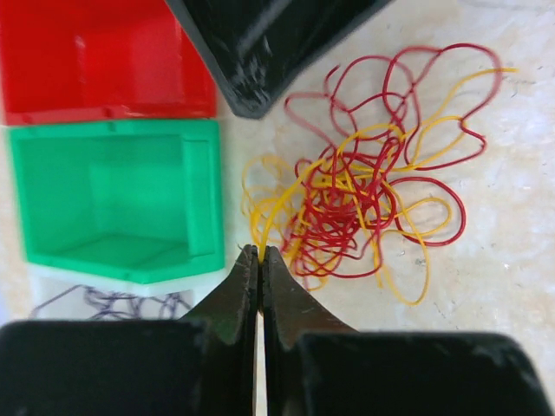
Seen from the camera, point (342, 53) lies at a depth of 0.268 m.
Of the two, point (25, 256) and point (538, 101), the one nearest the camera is point (538, 101).
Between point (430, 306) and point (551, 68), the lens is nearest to point (551, 68).
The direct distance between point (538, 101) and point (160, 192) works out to 0.299 m.
